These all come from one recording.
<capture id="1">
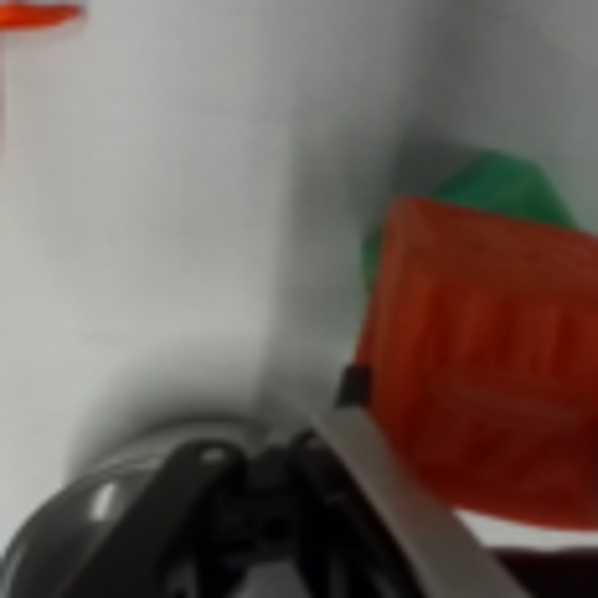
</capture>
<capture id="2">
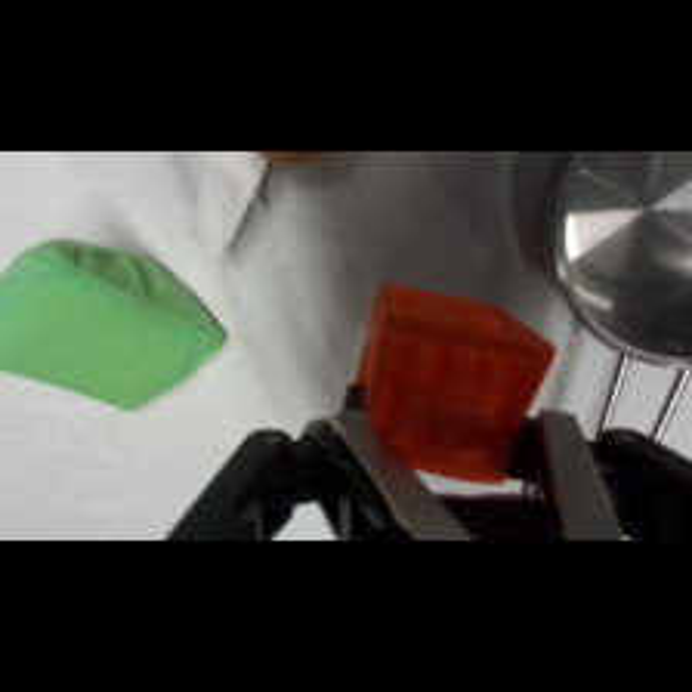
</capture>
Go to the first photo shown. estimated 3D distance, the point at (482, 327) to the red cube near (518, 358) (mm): 9
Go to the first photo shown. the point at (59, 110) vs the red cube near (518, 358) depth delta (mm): 94
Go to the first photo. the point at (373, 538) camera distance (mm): 84
